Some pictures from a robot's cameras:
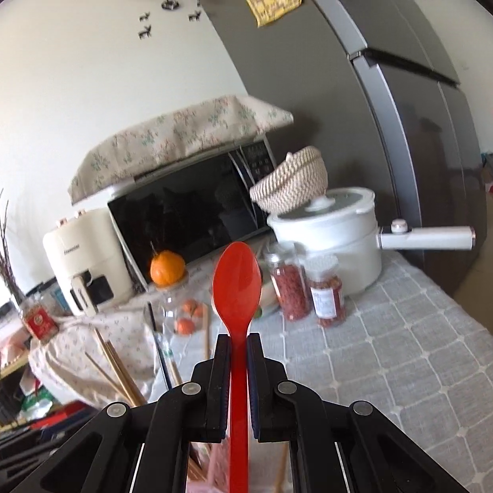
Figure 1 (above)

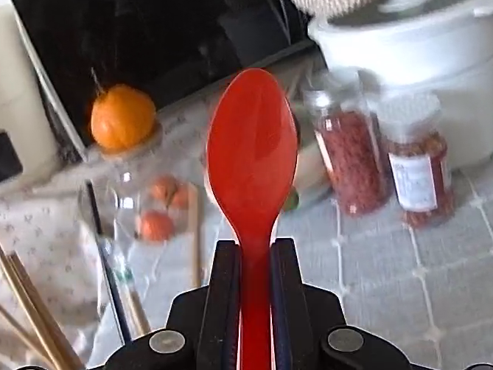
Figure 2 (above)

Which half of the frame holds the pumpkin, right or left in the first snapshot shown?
Left
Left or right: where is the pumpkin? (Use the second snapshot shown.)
Left
